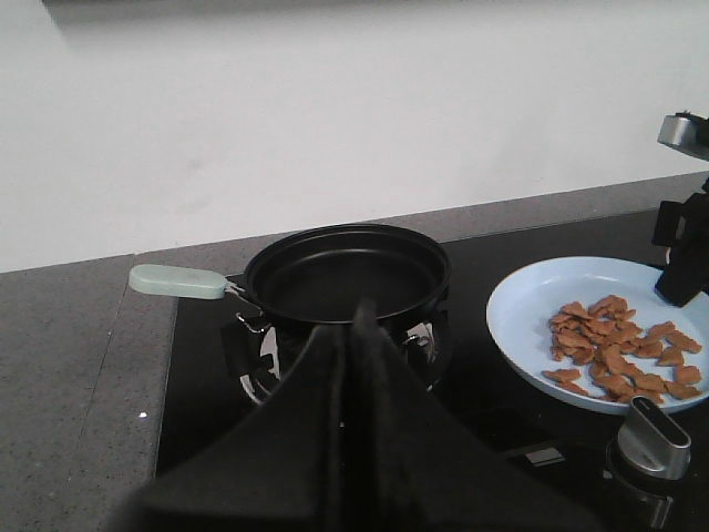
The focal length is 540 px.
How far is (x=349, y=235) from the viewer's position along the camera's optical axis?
0.503 m

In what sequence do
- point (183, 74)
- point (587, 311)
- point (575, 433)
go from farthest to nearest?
point (183, 74), point (587, 311), point (575, 433)

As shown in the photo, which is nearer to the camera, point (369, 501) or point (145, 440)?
point (369, 501)

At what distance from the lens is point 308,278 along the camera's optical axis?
0.478m

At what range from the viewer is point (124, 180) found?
638mm

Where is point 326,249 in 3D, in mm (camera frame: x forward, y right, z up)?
(500, -27, -8)

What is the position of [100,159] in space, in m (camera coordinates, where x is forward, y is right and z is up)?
(0.621, -0.290, 0.094)

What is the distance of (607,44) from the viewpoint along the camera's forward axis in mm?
698

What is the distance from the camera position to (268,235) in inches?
27.85

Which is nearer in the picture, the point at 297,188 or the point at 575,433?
the point at 575,433

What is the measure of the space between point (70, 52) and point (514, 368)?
0.531 meters

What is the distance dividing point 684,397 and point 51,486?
0.442 meters

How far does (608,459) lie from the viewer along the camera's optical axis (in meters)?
0.359

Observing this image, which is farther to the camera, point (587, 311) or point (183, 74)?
point (183, 74)

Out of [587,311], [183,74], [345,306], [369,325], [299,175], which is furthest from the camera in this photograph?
[299,175]

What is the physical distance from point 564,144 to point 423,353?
48.4 centimetres

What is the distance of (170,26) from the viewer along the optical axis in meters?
0.577

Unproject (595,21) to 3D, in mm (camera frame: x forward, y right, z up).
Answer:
(680, 298, 273)

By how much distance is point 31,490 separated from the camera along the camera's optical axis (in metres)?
0.368

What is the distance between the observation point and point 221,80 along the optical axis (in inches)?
24.15

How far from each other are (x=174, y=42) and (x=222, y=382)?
36.6 cm

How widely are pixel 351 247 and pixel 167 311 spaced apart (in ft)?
0.681

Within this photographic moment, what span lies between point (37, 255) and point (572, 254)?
24.59 inches
